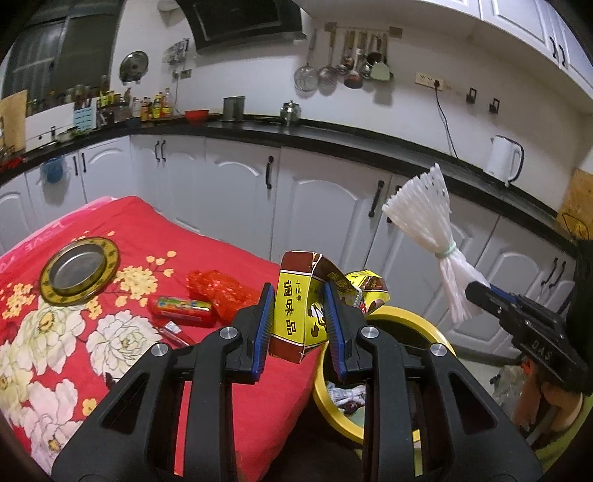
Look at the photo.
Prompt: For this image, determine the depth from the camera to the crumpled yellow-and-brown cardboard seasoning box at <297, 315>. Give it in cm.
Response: 10.2

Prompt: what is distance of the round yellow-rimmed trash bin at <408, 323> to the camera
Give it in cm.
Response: 38.5

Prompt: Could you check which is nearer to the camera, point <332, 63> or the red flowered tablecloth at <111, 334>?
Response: red flowered tablecloth at <111, 334>

